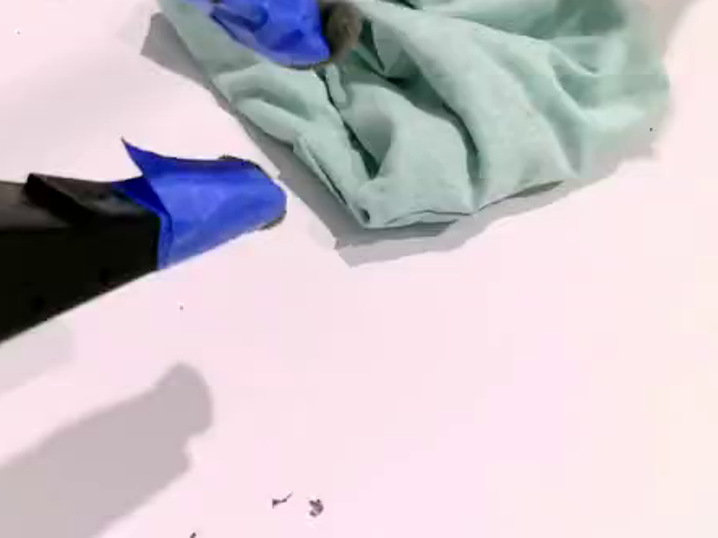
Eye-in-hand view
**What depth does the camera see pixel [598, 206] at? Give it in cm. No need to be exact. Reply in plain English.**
In camera coordinates, pixel [598, 206] has a depth of 21 cm.

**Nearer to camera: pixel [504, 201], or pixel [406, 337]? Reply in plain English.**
Of pixel [406, 337] and pixel [504, 201], the one nearer the lens is pixel [406, 337].

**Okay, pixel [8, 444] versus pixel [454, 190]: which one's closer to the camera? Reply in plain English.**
Between pixel [8, 444] and pixel [454, 190], the one more in the foreground is pixel [8, 444].

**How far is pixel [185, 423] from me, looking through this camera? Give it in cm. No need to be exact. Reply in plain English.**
The camera sees pixel [185, 423] at a depth of 14 cm.

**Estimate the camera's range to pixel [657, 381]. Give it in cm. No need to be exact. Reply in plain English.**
The range from the camera to pixel [657, 381] is 17 cm.

